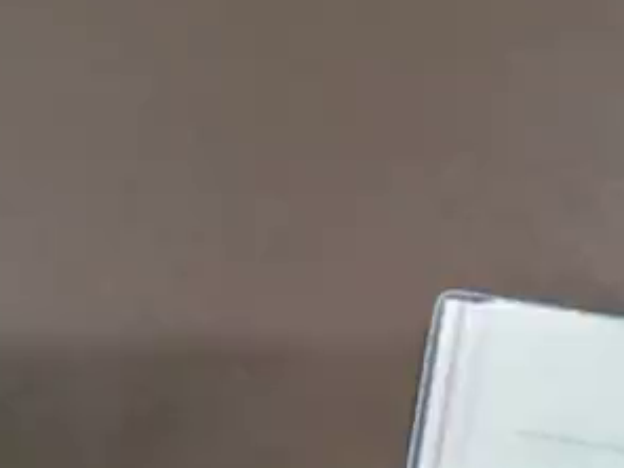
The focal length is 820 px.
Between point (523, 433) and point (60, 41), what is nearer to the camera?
point (523, 433)

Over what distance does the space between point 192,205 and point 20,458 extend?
0.189 ft

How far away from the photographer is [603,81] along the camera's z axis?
148 mm

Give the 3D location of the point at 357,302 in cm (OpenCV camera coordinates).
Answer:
(0.9, 1.3, 15.1)

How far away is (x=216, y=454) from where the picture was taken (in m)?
0.152

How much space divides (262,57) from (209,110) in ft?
0.046

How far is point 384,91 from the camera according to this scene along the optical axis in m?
0.153

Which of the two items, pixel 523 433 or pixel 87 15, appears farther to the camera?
pixel 87 15

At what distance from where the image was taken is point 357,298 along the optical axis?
0.151m

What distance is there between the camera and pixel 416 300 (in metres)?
0.149

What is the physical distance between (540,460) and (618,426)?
15 mm

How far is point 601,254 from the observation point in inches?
5.73

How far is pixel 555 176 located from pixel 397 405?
5.1 centimetres

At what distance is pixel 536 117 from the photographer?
14.9 cm

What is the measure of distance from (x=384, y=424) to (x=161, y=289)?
49mm

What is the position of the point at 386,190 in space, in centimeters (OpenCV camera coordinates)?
(1.4, -0.8, 15.2)

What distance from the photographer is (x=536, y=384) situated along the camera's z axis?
140mm

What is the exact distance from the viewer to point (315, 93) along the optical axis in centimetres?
15.5

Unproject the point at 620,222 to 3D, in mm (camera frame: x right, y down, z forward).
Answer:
(57, -2, 146)
